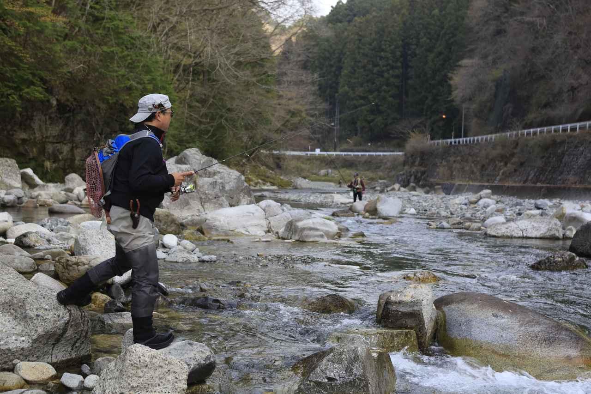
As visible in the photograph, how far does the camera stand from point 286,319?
5.70m

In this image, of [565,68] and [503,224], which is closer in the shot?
[503,224]

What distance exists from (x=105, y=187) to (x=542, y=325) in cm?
390

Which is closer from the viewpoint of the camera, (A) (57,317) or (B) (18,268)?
(A) (57,317)

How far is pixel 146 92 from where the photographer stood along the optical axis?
70.4ft

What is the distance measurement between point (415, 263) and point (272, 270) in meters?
2.54

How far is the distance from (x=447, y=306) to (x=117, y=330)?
3.06 metres

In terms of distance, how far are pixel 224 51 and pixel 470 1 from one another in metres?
48.5

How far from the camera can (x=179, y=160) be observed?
1942cm

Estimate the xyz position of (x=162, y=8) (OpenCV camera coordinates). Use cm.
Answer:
(-520, -736, 2262)

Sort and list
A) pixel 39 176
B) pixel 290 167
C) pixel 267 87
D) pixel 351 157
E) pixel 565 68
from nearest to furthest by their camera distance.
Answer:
pixel 39 176 → pixel 267 87 → pixel 565 68 → pixel 290 167 → pixel 351 157

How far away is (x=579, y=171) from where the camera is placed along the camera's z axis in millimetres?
27672

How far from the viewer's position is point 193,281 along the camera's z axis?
728 centimetres

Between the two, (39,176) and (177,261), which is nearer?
(177,261)

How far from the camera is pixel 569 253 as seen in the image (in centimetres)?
899

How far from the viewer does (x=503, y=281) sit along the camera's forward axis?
796 centimetres

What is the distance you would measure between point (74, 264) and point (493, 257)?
23.4 ft

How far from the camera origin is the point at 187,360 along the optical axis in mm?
3768

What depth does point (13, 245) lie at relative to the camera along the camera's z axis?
795 cm

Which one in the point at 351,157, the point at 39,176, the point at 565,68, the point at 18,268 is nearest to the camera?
the point at 18,268

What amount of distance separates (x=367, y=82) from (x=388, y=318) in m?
76.2

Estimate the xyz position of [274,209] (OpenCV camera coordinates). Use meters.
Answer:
(-0.52, 0.32, 14.23)

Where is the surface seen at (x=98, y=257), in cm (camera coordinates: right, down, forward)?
(-219, 67, 642)
